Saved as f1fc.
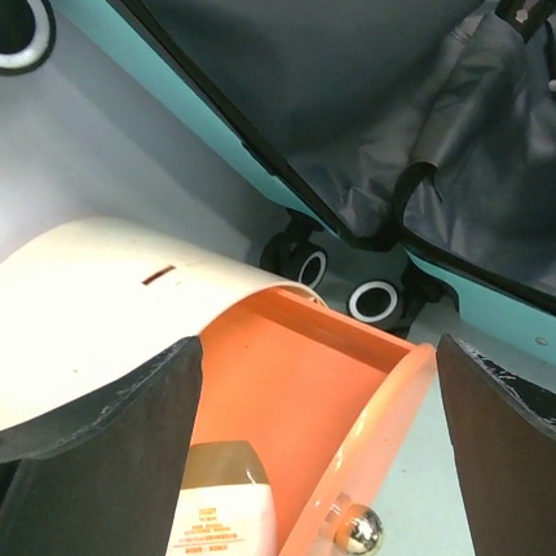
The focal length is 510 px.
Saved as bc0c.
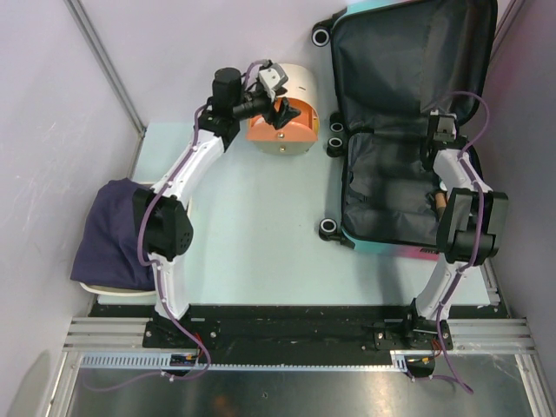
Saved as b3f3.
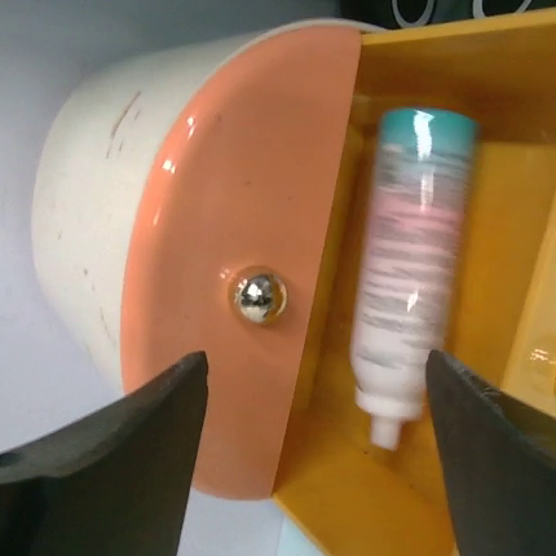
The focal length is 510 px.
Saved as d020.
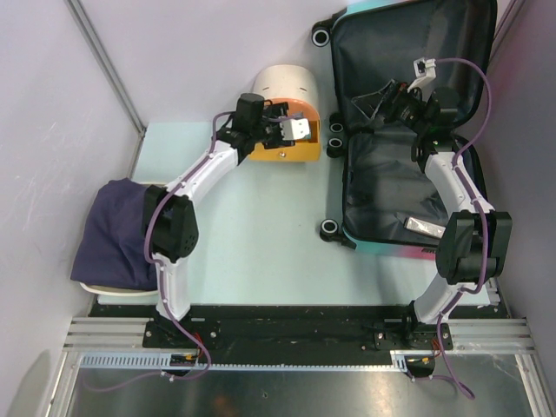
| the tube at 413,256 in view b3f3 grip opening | 0.044 m |
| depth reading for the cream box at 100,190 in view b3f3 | 0.207 m |
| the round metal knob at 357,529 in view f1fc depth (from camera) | 0.223 m |
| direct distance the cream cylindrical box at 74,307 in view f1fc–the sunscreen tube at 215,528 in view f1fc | 0.143 m |
